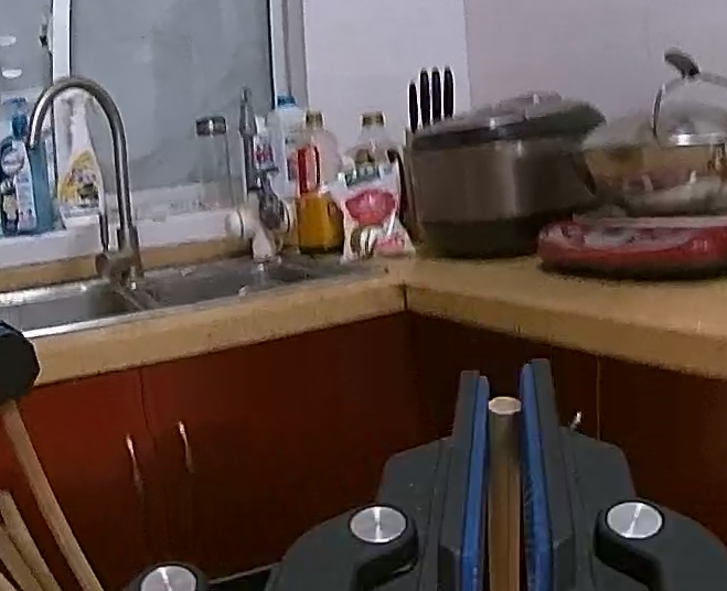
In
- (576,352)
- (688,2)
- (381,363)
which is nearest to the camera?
(576,352)

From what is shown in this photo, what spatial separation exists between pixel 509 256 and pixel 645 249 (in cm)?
31.4

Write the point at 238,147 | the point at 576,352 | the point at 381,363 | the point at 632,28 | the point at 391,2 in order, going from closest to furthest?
1. the point at 576,352
2. the point at 381,363
3. the point at 632,28
4. the point at 238,147
5. the point at 391,2

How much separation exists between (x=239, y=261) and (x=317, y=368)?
1.515 ft

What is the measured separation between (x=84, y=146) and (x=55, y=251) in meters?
0.22

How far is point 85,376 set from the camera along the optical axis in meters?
0.76

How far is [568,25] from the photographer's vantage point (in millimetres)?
1309

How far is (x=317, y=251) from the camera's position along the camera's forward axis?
4.241 ft

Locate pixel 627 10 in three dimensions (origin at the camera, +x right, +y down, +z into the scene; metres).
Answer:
(0.499, -0.554, 1.160)

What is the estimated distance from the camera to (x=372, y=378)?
0.94 m

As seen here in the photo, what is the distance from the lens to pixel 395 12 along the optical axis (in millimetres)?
1531

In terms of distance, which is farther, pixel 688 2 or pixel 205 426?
pixel 688 2

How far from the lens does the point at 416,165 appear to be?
1.07m

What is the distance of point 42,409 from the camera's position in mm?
733

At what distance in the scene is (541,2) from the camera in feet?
4.50

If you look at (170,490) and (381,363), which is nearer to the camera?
(170,490)

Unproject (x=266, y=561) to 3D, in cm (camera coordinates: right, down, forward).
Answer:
(-14.5, 36.5, 88.2)

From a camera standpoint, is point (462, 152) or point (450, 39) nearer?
point (462, 152)

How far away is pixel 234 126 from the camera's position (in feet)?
4.67

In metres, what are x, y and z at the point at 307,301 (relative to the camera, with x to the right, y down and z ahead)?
(-0.074, 0.008, 0.887)

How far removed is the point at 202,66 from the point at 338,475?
1.03 m

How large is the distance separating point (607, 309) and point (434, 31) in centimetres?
115.8

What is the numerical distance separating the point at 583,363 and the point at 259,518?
0.48 m
